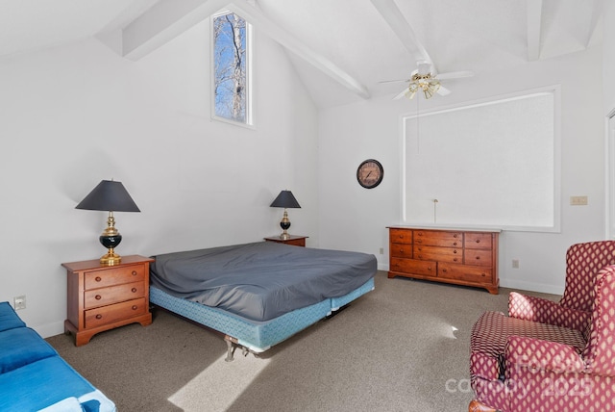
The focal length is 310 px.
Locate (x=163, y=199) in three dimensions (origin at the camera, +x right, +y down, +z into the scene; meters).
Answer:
(-1.70, -0.07, 3.65)

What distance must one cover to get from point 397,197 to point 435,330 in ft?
8.98

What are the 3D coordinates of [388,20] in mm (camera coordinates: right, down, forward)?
(830, -1890, 3152)

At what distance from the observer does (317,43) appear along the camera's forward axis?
15.8 feet

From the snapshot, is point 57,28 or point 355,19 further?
point 355,19

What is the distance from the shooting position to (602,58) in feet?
11.8

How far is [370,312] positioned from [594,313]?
7.09 ft

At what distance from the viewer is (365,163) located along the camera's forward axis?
553 cm

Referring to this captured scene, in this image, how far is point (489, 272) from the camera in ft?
13.0

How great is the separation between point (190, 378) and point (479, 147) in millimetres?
4621

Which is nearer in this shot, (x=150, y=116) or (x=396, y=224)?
(x=150, y=116)

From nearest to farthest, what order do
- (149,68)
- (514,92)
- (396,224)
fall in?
(149,68)
(514,92)
(396,224)

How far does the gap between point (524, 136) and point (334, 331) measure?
12.2 feet

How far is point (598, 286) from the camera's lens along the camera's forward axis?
1297 mm

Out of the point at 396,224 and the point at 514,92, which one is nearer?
the point at 514,92

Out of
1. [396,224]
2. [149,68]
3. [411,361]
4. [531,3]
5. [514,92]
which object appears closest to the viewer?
[411,361]

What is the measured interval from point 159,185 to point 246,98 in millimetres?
1970

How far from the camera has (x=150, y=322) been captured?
2965mm

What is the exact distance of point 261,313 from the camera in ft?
6.97

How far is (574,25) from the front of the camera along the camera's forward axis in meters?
3.50

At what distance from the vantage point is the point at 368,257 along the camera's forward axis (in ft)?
11.5

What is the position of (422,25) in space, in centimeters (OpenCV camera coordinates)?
(149, -233, 399)

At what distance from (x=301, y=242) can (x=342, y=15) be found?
332 centimetres
